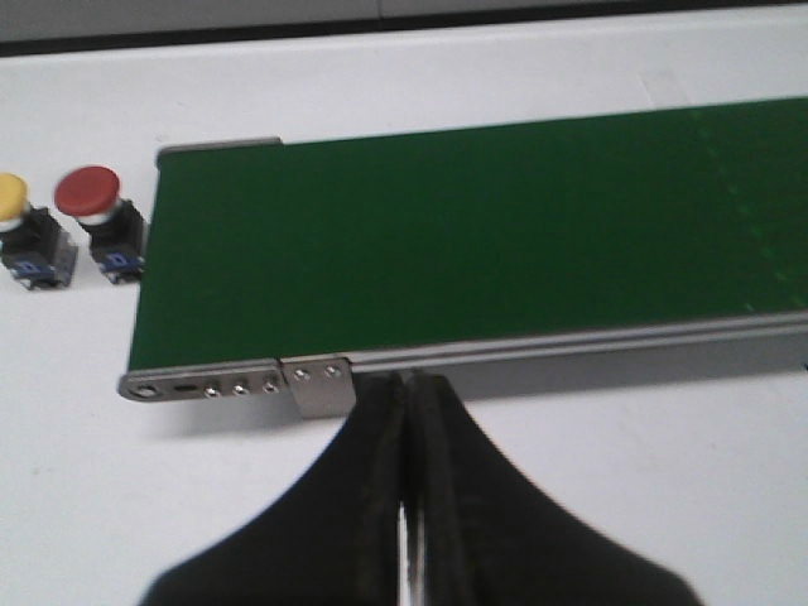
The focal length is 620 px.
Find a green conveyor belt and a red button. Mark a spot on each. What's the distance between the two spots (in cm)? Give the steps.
Green conveyor belt: pixel (480, 227), depth ≈ 35.3 cm
Red button: pixel (92, 192), depth ≈ 37.1 cm
Offset in the image plane ≈ 23.0 cm
Depth offset = 37.1 - 35.3 = 1.8 cm
Straight-line distance = sqrt(offset in the image plane^2 + depth offset^2) = sqrt(23.0^2 + 1.8^2) = 23.1 cm
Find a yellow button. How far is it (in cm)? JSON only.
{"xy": [10, 197], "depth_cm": 37.1}
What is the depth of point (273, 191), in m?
0.37
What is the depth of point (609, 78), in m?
0.53
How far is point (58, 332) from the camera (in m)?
0.41
